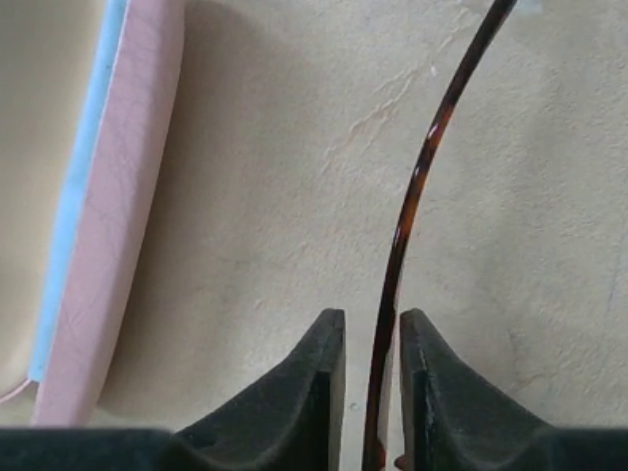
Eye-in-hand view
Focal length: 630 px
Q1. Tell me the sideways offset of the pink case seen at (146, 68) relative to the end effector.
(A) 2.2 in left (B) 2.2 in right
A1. (A)

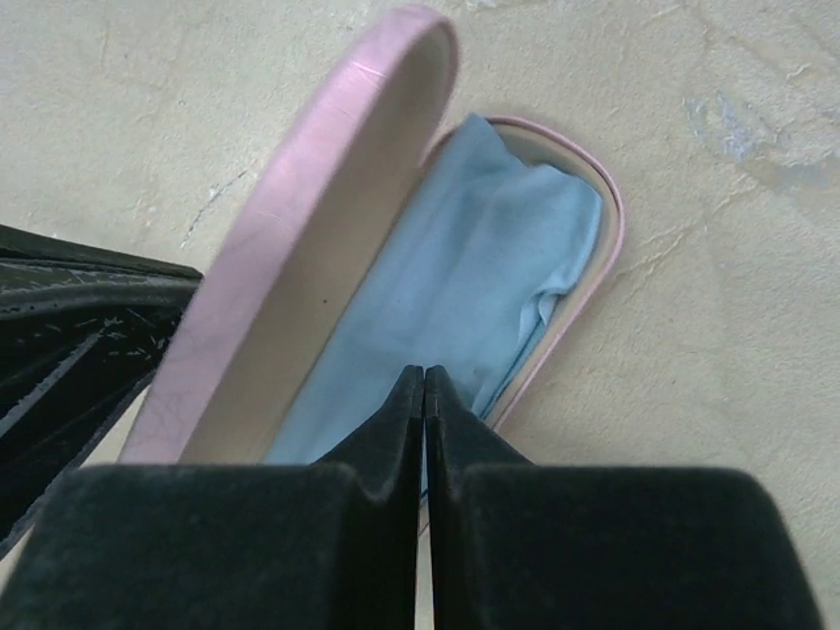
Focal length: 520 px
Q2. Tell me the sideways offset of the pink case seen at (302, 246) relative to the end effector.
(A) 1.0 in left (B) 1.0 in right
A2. (A)

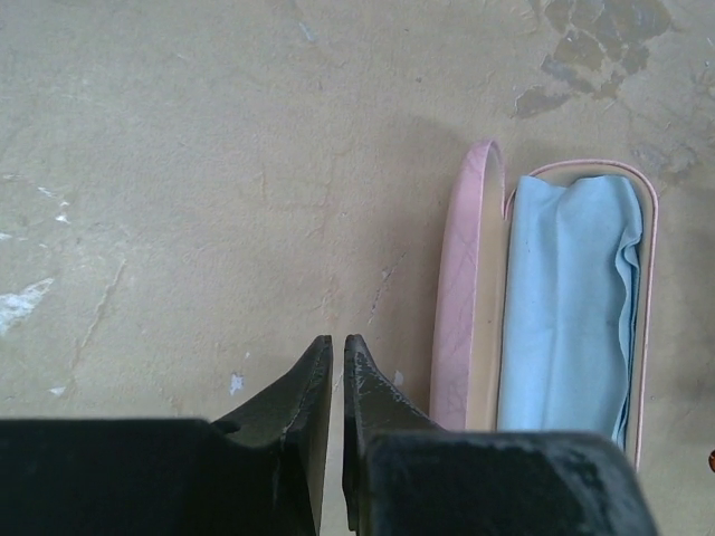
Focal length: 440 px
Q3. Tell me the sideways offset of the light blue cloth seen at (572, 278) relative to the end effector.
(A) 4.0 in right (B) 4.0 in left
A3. (A)

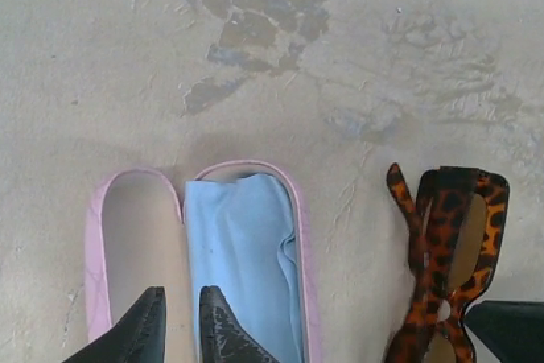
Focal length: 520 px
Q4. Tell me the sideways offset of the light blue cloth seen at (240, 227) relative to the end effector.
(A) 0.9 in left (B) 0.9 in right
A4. (B)

